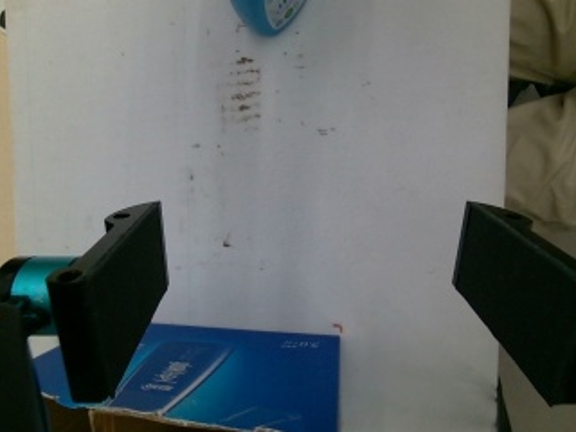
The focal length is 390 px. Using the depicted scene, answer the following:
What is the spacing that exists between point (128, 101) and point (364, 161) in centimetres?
24.5

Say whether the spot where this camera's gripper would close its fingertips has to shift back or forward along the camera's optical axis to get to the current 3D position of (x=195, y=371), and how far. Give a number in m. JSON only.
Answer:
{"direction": "forward", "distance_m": 0.196}

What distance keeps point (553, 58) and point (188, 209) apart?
47.4cm

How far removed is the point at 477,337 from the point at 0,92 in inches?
22.26

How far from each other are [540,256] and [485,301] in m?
0.02

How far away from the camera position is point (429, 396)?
1.222ft

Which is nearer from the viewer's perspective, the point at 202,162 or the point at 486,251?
the point at 486,251

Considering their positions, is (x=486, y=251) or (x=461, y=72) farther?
(x=461, y=72)

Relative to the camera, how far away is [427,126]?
358 mm

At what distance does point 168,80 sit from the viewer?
387 millimetres

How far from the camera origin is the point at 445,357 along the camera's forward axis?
0.37 meters

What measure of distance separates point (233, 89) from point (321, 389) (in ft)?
0.91

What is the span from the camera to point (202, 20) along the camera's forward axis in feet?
1.25

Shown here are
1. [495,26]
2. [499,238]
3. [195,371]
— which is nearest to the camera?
[499,238]

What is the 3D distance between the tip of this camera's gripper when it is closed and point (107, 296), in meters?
0.06

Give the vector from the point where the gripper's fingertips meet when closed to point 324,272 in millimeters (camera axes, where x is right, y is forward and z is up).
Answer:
(29, 264, -47)

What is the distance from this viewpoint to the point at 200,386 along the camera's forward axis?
0.29 meters

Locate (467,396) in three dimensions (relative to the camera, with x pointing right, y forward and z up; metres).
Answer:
(0.167, 0.368, -0.169)

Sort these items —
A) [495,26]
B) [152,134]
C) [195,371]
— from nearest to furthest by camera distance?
[195,371] → [495,26] → [152,134]

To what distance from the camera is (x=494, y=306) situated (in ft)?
0.31

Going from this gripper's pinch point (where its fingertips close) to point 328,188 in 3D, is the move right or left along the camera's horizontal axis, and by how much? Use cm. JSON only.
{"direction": "right", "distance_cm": 3.2}

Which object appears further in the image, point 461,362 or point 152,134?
point 152,134

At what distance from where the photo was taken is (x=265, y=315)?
1.273 feet

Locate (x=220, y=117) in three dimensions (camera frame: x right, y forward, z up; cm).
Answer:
(-6.6, 38.2, 9.6)

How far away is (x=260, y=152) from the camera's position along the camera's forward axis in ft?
1.24

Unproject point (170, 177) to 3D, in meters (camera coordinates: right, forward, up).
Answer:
(-0.120, 0.393, 0.039)

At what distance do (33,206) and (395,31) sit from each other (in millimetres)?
412
